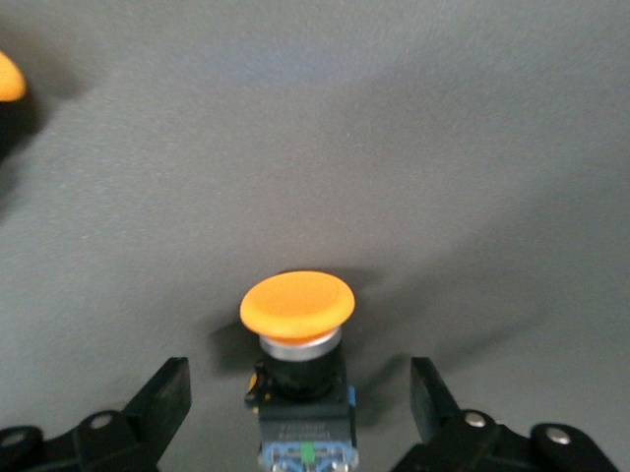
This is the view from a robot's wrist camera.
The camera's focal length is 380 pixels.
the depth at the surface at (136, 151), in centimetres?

13.9 centimetres

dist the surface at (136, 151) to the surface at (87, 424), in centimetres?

9.0 centimetres

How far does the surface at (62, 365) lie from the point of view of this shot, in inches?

6.4 inches

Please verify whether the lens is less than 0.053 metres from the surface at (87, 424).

no

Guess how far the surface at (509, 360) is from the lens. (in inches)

6.4 inches

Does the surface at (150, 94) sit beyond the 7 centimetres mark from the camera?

yes

